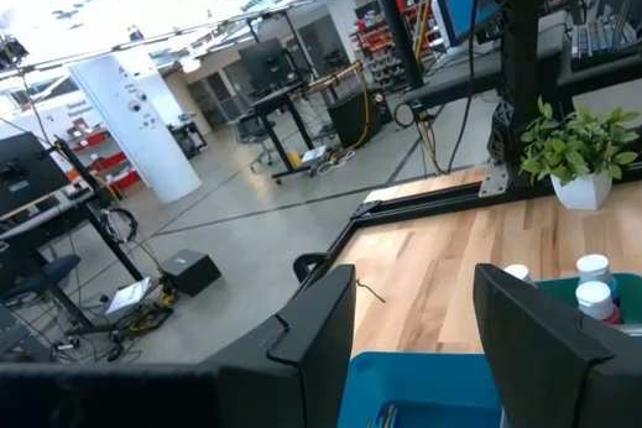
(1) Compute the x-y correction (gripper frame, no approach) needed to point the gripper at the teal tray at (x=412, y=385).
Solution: right by 2.4 cm, down by 26.9 cm
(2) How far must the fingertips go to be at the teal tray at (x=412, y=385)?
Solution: 36.3 cm
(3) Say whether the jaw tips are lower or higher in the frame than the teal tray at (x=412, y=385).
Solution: higher
